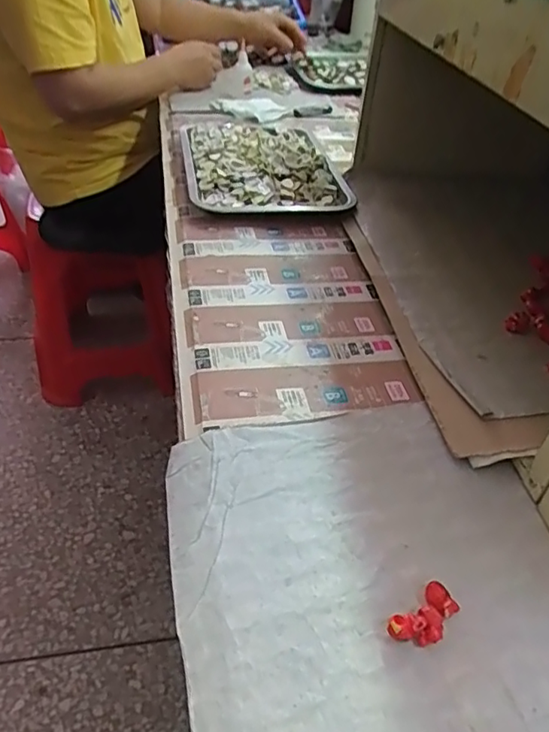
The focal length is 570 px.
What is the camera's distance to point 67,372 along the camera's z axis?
1477 mm

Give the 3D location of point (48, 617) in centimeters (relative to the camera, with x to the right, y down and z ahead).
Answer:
(-41.1, 45.8, 103.6)

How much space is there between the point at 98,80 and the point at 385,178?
0.651 meters

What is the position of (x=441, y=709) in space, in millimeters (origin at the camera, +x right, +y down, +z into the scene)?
(88, 181, 300)

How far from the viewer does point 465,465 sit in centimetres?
42.3

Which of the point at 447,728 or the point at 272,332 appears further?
the point at 272,332

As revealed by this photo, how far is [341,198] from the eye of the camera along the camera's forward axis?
2.358ft

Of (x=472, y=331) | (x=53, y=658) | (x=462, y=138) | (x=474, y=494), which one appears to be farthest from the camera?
(x=53, y=658)

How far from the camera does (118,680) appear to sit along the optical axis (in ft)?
3.130

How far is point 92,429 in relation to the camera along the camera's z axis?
54.12 inches

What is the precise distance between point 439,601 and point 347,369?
21.8cm

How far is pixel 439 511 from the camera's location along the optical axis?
1.287ft

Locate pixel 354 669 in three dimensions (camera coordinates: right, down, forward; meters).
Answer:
(0.044, 0.167, 0.312)

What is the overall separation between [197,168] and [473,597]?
57.3cm

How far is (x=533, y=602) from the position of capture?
13.74 inches

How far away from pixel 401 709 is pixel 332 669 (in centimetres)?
3.9

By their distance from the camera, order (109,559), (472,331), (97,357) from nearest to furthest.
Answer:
(472,331), (109,559), (97,357)

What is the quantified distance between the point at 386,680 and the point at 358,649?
21mm

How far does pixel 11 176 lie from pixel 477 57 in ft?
5.765

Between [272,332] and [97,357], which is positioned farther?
[97,357]

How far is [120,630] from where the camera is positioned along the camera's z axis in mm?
1017

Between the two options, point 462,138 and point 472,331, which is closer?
point 472,331

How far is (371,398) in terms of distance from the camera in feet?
1.554
